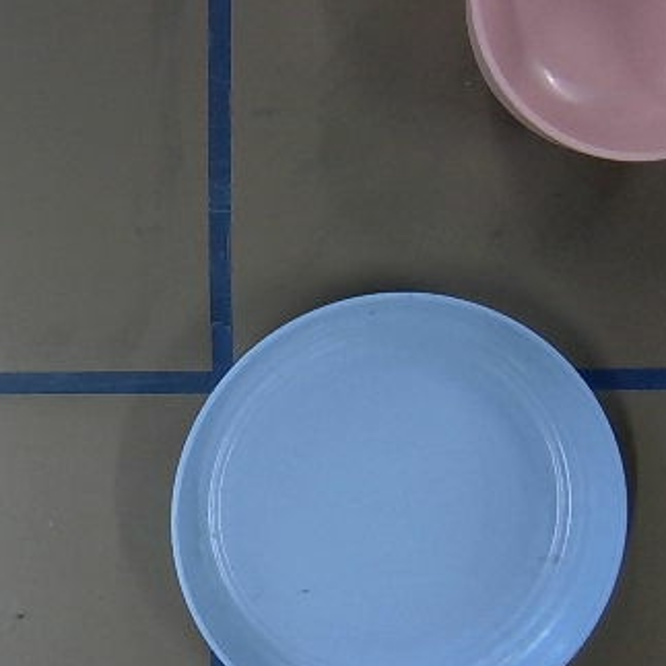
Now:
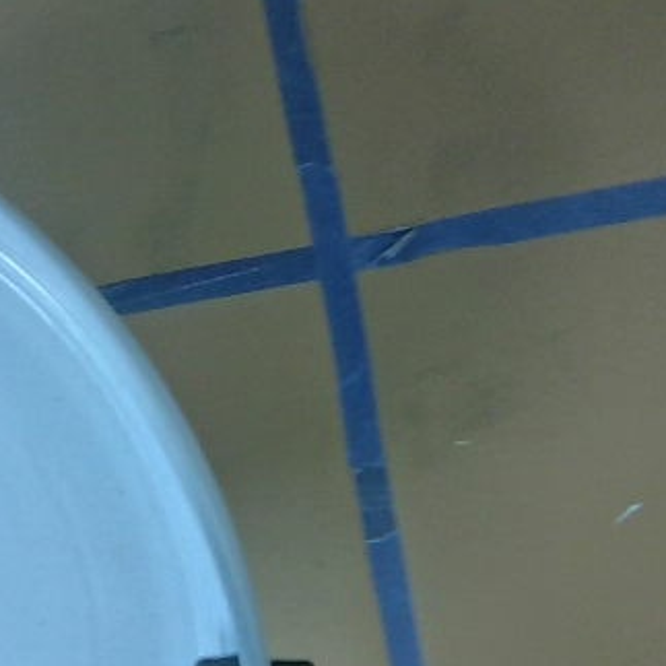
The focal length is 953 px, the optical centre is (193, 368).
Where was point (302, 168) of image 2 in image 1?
[211, 324]
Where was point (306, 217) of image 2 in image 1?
[208, 354]
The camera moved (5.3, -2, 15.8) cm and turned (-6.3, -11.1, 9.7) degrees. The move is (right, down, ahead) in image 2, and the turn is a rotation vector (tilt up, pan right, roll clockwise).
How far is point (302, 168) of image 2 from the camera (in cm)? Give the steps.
Same point in image 1: (211, 324)
Lens distortion: small
Without the rotation = (211, 324) rotated by (6.3, 11.1, -9.7) degrees = (382, 198)
Disparity in x = 382 - 302 = 80 px
Pixels from centre = 382 - 193 = 189 px
Depth = (focal length * move right - pixels from centre * move ahead) / disparity = (953 * 5.3 - 189 * 15.8) / 80 = (5050.9 - 2986.2) / 80 = 2064.7 / 80 = 25.8 cm
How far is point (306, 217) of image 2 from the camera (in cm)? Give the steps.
Same point in image 1: (208, 354)
Lens distortion: small
Without the rotation = (208, 354) rotated by (6.3, 11.1, -9.7) degrees = (384, 229)
Disparity in x = 384 - 306 = 78 px
Pixels from centre = 384 - 193 = 191 px
Depth = (focal length * move right - pixels from centre * move ahead) / disparity = (953 * 5.3 - 191 * 15.8) / 78 = (5050.9 - 3017.8) / 78 = 2033.1 / 78 = 26.1 cm
